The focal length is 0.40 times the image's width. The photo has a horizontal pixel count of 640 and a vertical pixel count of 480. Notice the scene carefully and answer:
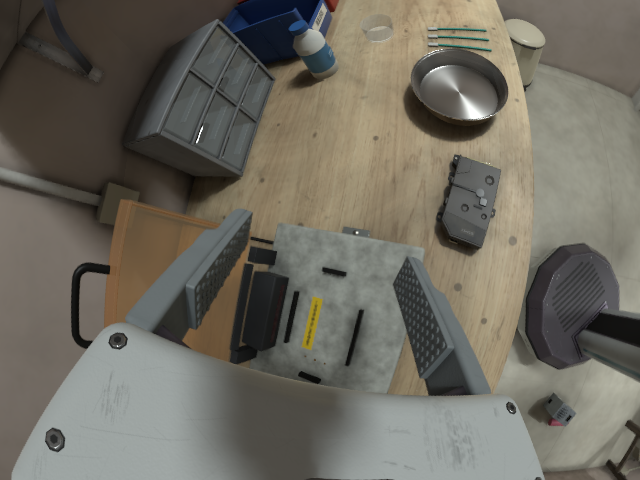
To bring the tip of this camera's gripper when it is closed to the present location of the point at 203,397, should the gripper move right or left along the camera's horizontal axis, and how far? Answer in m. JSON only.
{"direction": "left", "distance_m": 0.024}

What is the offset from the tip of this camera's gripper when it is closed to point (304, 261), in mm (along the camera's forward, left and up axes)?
(179, 24, -23)

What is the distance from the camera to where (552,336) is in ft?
2.086

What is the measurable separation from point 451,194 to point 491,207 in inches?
2.16

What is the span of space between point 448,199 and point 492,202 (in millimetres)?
59

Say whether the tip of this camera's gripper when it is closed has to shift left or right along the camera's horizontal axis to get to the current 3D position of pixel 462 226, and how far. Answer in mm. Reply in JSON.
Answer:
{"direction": "right", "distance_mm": 168}

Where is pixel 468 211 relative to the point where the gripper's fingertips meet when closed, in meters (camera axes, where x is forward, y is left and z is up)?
(0.127, -0.178, 0.040)

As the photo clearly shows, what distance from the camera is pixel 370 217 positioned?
0.350 meters

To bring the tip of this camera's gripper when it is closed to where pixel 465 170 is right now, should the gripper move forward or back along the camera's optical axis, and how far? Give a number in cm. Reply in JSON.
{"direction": "forward", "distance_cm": 13.2}

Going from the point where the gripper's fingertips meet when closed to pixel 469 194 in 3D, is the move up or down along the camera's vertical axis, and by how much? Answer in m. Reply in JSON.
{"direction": "up", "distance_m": 0.062}

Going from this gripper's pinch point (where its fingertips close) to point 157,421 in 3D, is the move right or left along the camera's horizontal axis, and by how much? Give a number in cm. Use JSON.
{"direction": "left", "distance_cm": 3.0}

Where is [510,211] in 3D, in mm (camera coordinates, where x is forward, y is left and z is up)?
(270, -254, 38)

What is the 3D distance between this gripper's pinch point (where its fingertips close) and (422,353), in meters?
0.078

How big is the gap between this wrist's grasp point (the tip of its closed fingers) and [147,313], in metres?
0.105

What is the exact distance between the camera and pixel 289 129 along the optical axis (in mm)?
432

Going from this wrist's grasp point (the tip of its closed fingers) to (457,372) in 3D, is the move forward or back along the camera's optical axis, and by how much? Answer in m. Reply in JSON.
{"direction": "back", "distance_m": 0.072}

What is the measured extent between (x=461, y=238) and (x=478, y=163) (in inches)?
4.06

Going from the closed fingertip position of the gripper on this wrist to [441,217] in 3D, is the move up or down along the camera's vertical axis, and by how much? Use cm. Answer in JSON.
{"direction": "up", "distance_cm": 3.3}

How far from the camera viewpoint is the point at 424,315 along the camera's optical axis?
104 millimetres

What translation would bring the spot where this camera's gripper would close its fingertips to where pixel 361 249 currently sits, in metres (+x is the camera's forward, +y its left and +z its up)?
(0.151, -0.045, -0.006)
